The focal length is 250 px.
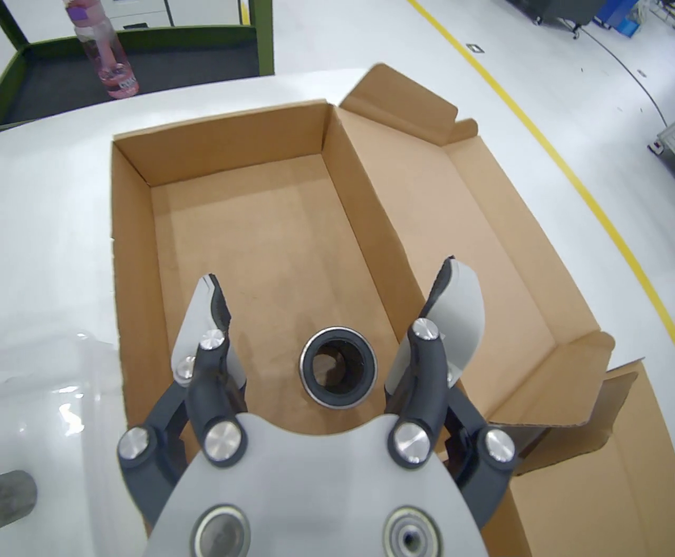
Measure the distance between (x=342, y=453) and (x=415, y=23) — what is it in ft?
8.368

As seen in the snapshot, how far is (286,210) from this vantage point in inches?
11.00

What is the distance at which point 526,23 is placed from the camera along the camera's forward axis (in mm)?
2102

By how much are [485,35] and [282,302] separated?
9.138 feet

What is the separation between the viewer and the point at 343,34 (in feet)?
5.061

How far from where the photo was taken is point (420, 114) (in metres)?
0.305

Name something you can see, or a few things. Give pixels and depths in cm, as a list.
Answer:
- pink bottle (107,57): 50.2 cm

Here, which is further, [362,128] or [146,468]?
[362,128]

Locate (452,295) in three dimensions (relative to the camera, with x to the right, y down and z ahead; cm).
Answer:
(4.6, 1.0, 9.3)

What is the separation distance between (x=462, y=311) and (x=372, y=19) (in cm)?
238.6

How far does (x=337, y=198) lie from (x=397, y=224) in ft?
0.338

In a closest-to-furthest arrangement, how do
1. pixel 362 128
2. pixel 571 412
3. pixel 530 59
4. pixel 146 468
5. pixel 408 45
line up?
1. pixel 146 468
2. pixel 571 412
3. pixel 362 128
4. pixel 408 45
5. pixel 530 59

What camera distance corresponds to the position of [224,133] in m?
0.248

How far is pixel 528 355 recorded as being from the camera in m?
0.230

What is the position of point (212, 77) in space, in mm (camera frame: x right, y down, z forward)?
(-298, -486, 618)

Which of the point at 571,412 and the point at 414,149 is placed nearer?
the point at 571,412

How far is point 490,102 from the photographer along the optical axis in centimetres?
145.0

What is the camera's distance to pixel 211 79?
614 mm
